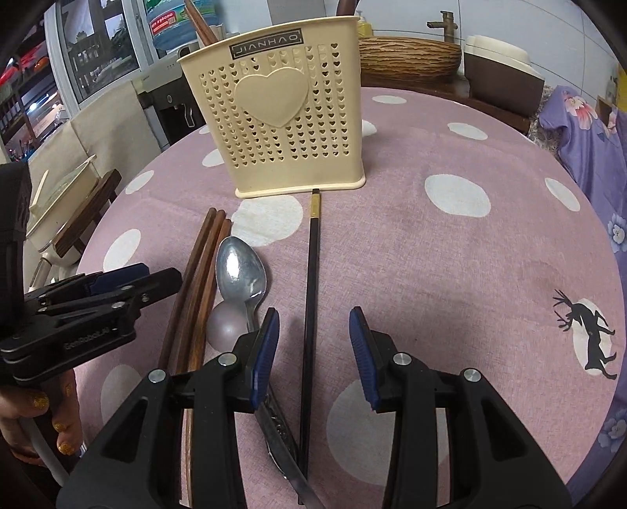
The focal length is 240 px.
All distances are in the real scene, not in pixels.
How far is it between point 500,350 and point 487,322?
22 mm

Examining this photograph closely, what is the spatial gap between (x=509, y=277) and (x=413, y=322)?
0.088 m

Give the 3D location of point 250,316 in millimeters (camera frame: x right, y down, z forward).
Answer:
(-40, 40, 145)

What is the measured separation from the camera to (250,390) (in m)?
0.066

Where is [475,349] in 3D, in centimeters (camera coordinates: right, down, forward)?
(9.5, 5.7, 11.1)

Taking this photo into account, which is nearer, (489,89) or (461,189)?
(461,189)

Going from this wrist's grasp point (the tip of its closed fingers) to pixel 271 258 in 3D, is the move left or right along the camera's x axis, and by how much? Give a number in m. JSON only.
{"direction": "left", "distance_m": 0.033}

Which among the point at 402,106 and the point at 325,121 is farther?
the point at 402,106

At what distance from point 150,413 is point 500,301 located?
0.191 metres

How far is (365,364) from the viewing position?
0.275 feet

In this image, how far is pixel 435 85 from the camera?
0.493m

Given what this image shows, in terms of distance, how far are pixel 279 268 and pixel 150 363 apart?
4.90 inches

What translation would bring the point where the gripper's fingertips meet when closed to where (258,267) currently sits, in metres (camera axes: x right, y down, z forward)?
(-0.038, -0.027, 0.030)

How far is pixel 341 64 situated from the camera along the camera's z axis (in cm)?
12.9

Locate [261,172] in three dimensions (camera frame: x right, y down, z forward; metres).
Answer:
(-0.049, -0.076, 0.213)

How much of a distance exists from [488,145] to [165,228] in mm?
439

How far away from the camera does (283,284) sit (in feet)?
0.535

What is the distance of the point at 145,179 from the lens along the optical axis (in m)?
0.340

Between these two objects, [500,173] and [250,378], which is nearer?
[250,378]

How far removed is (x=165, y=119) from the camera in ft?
2.396

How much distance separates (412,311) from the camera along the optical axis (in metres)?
0.136

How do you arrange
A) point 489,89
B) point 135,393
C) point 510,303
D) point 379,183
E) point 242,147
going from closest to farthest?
1. point 135,393
2. point 510,303
3. point 242,147
4. point 379,183
5. point 489,89

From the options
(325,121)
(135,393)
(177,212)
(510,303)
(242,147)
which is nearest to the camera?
(135,393)

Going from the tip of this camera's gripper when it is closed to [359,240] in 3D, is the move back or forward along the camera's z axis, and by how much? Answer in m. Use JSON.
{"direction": "forward", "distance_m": 0.048}

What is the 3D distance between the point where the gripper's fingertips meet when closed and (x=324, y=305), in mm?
20

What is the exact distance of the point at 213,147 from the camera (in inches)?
13.93
